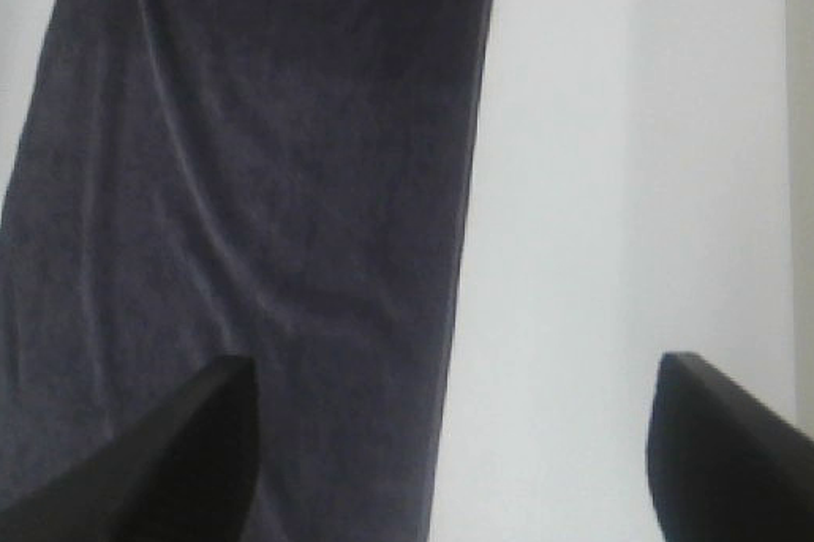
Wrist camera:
In the left-right direction, the towel seen at 248,204 is displaced from the claw by 12.0 cm to the left.
Along the gripper's pointing direction, the towel seen at 248,204 lies ahead of the fingertips by 36.6 cm.
